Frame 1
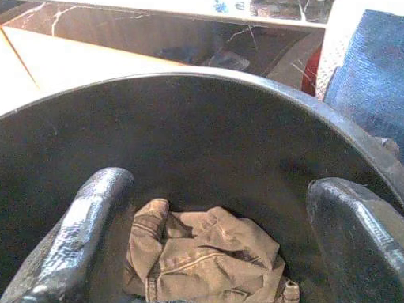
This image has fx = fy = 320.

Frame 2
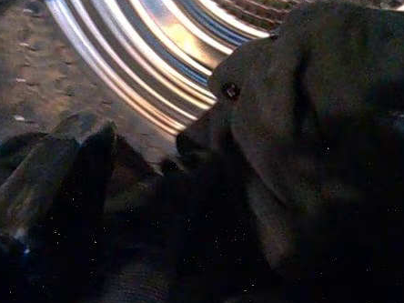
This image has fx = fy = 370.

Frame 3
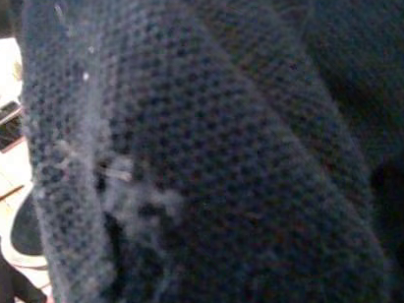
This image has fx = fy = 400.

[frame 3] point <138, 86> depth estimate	6.9 cm
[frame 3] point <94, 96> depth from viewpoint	7.0 cm
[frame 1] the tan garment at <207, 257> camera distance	26.8 cm
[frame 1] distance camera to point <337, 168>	15.8 cm
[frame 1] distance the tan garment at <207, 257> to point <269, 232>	5.5 cm
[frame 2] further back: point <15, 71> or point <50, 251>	point <15, 71>
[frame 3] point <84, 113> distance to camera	7.1 cm
